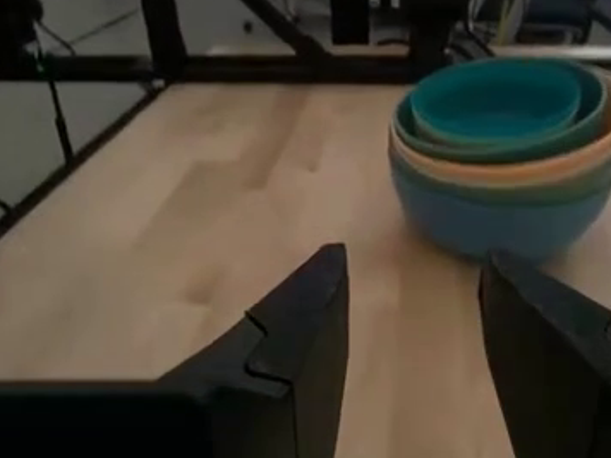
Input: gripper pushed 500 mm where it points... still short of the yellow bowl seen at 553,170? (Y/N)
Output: N
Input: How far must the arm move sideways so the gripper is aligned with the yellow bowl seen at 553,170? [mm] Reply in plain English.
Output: For the yellow bowl seen at 553,170: 113 mm right.
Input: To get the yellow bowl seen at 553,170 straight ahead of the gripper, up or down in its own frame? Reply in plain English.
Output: To aim directly at the yellow bowl seen at 553,170, the end effector must shift, in its own frame, down.
